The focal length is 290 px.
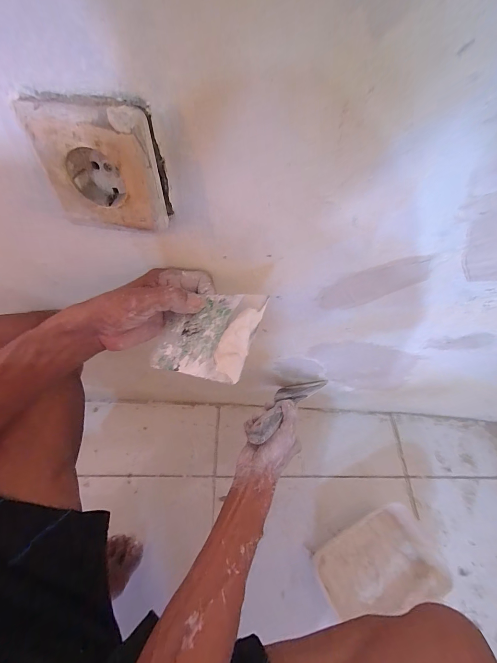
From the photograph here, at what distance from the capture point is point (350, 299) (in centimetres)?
32.3

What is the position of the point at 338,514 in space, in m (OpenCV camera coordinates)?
(0.175, 0.355, 0.570)

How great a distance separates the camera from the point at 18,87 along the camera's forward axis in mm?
170

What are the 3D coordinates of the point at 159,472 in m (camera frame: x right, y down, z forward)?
(-0.189, 0.302, 0.628)

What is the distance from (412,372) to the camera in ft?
1.577

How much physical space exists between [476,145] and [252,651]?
0.504 meters

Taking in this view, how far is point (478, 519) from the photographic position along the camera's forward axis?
1.852ft

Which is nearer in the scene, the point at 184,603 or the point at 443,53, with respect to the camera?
the point at 443,53

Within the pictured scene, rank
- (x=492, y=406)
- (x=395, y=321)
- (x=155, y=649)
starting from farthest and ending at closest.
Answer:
1. (x=492, y=406)
2. (x=395, y=321)
3. (x=155, y=649)

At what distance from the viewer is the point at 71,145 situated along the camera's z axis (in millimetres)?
181

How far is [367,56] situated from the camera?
149 millimetres

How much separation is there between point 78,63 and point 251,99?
9.3cm

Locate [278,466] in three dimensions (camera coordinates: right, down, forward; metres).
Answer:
(0.038, 0.172, 0.374)

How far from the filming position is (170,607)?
0.285 metres

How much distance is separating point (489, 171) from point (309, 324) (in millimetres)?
219

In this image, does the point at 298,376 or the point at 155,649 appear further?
the point at 298,376

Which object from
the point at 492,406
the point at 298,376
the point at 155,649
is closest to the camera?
the point at 155,649

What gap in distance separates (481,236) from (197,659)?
1.404 feet

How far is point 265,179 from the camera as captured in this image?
21.0 centimetres

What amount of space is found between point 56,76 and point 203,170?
91mm

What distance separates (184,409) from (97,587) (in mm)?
356

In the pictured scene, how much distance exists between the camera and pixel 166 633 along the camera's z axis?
0.267 m

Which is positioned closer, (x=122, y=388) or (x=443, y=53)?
(x=443, y=53)
